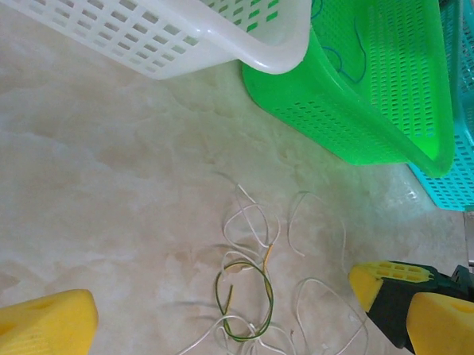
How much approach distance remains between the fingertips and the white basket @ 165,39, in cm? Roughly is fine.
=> 10 centimeters
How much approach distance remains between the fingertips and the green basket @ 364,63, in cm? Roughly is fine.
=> 40 centimeters
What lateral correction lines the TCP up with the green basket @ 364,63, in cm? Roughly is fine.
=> 16 centimeters to the right
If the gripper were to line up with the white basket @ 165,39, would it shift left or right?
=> Left
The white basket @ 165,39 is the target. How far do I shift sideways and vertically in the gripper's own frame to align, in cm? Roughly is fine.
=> 4 centimeters to the left, then 7 centimeters up
